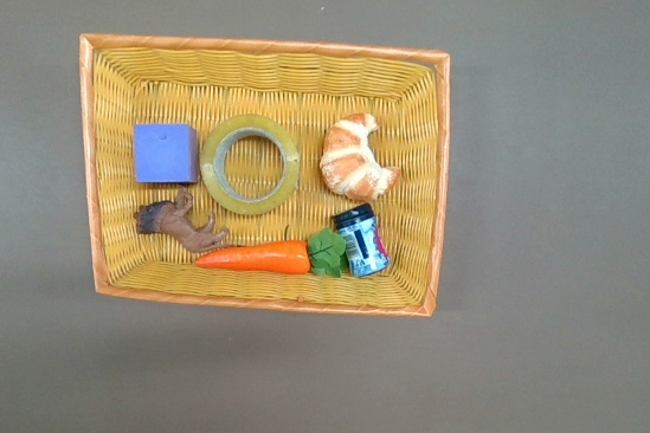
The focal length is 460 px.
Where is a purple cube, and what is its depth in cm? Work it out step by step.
Position in the image: (165, 146)
Endpoints: (166, 123), (166, 182)
Size in the image = 182 - 123 = 59 px
Real size ≈ 6.3 cm
Distance from the camera = focal length · real size / size in the image = 460 · 6.3 / 59 = 49.1 cm
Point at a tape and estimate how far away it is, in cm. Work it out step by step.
Position in the image: (236, 128)
Endpoints: (249, 115), (249, 214)
Size in the image = 214 - 115 = 99 px
Real size ≈ 11.0 cm
Distance from the camera = focal length · real size / size in the image = 460 · 11.0 / 99 = 51.1 cm
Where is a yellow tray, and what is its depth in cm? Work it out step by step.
Position in the image: (199, 81)
Endpoints: (87, 167), (446, 183)
Size in the image = √((446 - 87)² + (183 - 167)²) = 359 px
Real size ≈ 39.1 cm
Distance from the camera = focal length · real size / size in the image = 460 · 39.1 / 359 = 50.1 cm
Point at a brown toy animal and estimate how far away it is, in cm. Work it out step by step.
Position in the image: (162, 217)
Endpoints: (176, 238), (191, 195)
Size in the image = √((191 - 176)² + (238 - 195)²) = 46 px
Real size ≈ 5.5 cm
Distance from the camera = focal length · real size / size in the image = 460 · 5.5 / 46 = 55.0 cm
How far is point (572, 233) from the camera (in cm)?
55.6
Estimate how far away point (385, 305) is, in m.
0.526
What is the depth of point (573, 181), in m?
0.546
